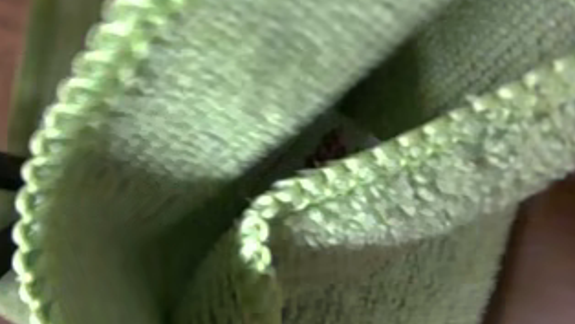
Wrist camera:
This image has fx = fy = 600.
Query: What's the camera depth reading for the spot at (13, 185)? (in meters) Return JSON.
Result: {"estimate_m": 0.194}
Query: What is the depth value of the spot at (499, 262)? (in meters) Return JSON.
Result: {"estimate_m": 0.152}
Query: From the camera, how far is the spot at (544, 257)? (in meters) Return JSON.
Result: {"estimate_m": 0.149}
Query: Give an estimate of the distance between the spot at (544, 257) and the spot at (530, 216). (in meters) Return JSON.
Result: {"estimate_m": 0.010}
Query: Let me know whether the spot at (552, 288) is farther from the camera than 0.086 metres. Return JSON.
Result: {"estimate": true}
Query: Of the spot at (563, 211) and the spot at (8, 123), is the latter farther from the camera? Return JSON.
Result: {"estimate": true}
Query: distance from the spot at (13, 185) to the spot at (563, 211)? (in meters) Return JSON.
Result: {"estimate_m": 0.163}
Query: If you stretched a string from the spot at (8, 123) straight to the spot at (552, 288), how long would it be? (in meters) Return JSON.
Result: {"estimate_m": 0.212}
